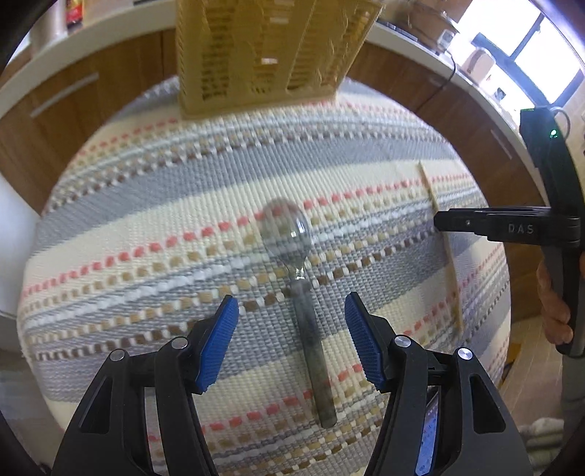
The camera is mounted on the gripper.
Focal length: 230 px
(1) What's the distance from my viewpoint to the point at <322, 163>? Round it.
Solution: approx. 0.19 m
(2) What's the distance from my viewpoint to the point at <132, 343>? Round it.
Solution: approx. 0.10 m
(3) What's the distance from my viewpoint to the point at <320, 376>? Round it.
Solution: approx. 0.13 m
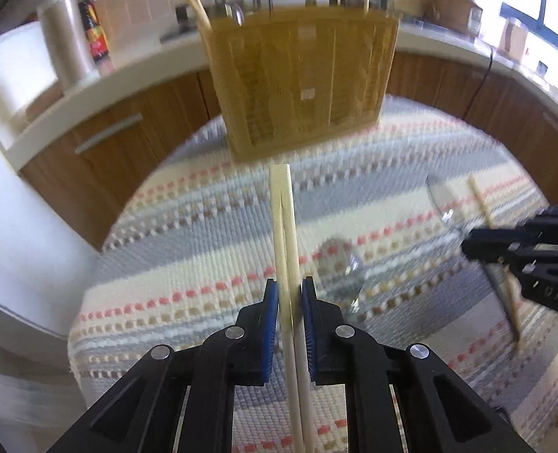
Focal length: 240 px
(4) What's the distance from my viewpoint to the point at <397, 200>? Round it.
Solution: approx. 0.20 m
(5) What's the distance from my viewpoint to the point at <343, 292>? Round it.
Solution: approx. 0.17 m
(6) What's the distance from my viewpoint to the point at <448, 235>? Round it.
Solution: approx. 0.18 m
